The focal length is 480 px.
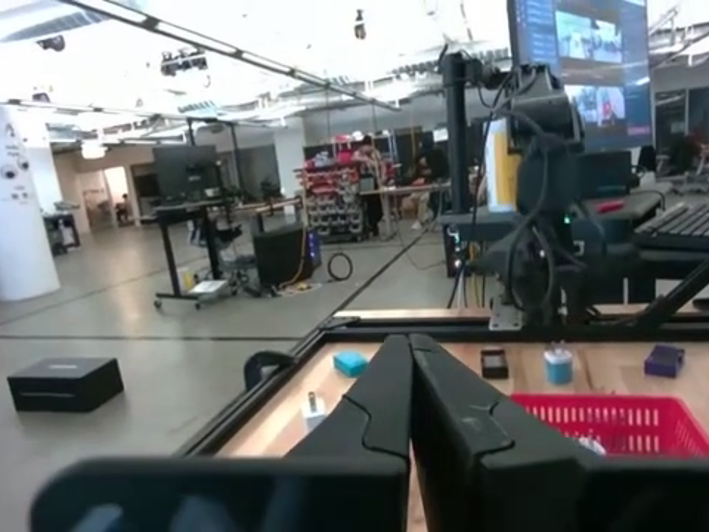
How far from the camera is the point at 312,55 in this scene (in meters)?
4.971

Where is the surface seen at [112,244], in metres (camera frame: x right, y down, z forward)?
(-2.932, -0.260, 5.849)

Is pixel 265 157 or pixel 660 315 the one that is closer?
pixel 660 315

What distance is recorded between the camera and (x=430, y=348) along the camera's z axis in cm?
9.6

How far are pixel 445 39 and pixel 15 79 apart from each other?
4.339 m

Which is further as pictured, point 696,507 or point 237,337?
point 237,337

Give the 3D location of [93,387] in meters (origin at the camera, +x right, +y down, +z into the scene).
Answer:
(-1.430, 0.669, 2.631)

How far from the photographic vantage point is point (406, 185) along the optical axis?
5199 millimetres

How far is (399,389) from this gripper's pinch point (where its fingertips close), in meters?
0.033

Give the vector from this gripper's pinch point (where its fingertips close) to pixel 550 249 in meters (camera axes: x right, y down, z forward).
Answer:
(0.210, -0.039, 0.428)

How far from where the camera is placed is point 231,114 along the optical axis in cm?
521.6

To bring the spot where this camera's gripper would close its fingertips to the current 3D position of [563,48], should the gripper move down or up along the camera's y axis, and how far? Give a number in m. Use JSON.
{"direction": "up", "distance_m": 0.502}

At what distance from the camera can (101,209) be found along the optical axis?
223.56 inches

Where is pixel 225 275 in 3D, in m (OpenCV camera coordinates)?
(-1.203, 0.090, 4.488)

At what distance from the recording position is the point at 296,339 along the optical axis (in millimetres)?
3218

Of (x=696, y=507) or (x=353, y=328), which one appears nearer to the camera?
(x=696, y=507)

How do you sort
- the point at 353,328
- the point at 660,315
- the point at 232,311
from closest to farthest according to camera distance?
the point at 660,315, the point at 353,328, the point at 232,311

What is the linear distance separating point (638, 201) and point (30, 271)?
542.1cm

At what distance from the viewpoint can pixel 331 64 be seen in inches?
196.74

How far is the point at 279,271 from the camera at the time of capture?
4.275 meters

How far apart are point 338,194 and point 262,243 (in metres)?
1.336

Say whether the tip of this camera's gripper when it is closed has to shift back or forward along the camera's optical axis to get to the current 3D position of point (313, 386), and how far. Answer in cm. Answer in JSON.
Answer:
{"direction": "forward", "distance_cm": 56.9}

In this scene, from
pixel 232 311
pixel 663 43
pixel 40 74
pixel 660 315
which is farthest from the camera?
pixel 40 74

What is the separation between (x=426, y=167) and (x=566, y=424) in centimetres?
487.7

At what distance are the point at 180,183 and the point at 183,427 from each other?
2200 mm

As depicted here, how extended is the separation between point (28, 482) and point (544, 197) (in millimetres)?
2354

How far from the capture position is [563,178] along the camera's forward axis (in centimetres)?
49.7
